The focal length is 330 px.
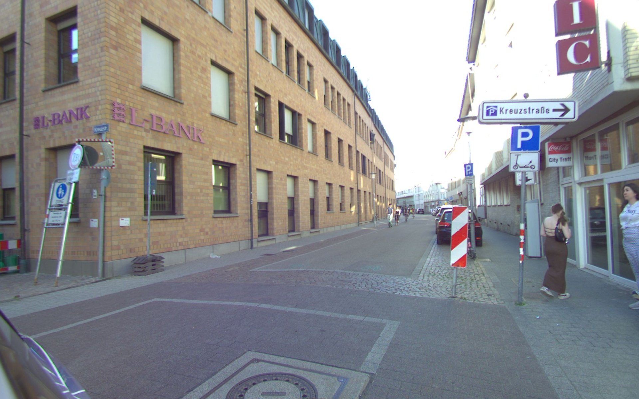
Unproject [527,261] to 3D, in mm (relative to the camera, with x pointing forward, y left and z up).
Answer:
(9500, -6086, -1751)

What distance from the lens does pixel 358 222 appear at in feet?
101

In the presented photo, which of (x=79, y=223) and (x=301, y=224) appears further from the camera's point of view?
(x=301, y=224)

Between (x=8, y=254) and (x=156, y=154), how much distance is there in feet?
17.1

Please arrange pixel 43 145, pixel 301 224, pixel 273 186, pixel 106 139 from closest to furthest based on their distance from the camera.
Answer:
1. pixel 106 139
2. pixel 43 145
3. pixel 273 186
4. pixel 301 224

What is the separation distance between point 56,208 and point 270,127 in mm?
9526

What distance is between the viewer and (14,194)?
10.1 meters

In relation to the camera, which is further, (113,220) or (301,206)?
(301,206)

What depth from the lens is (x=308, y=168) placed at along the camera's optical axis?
814 inches

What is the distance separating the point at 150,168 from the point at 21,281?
4.13m

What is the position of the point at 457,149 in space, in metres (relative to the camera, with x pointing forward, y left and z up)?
(54.67, -23.52, 7.78)

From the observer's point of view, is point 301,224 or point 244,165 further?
point 301,224

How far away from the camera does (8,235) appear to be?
10.1 metres

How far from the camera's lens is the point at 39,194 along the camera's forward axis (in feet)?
31.5

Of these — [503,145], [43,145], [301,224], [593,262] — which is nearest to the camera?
[593,262]

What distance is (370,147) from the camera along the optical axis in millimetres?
41342

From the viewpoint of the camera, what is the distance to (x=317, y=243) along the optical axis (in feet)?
53.6

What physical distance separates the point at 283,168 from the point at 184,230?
25.2 feet

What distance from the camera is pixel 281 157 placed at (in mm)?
17529

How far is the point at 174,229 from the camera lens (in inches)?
416

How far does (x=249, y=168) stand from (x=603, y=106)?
11838mm

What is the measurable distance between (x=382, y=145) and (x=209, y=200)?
44.3 meters

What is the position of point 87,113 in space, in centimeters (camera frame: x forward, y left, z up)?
(888, 608, 220)
